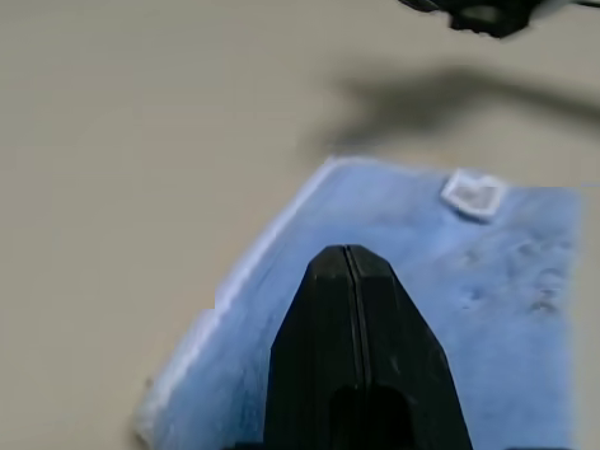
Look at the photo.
- Does the photo show a tag? Return a boolean.
- true
- Which is further into the scene, pixel <224, 314> or pixel <455, 221>?
- Pixel <455, 221> is further.
- Point to the towel, then give the depth in mm.
- <488, 320>, 189 millimetres
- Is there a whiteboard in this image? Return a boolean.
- false
